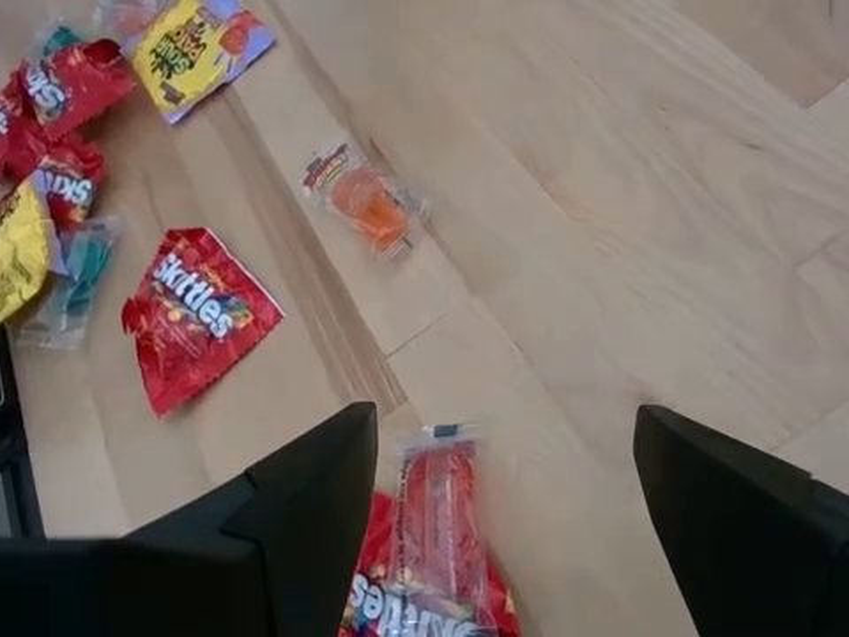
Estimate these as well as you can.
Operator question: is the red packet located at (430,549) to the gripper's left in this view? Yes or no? Yes.
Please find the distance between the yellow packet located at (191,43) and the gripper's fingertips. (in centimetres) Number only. 33.2
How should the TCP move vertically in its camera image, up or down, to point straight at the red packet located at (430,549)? down
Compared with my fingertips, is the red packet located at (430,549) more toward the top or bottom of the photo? Bottom.
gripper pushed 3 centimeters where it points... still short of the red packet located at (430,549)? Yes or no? Yes.
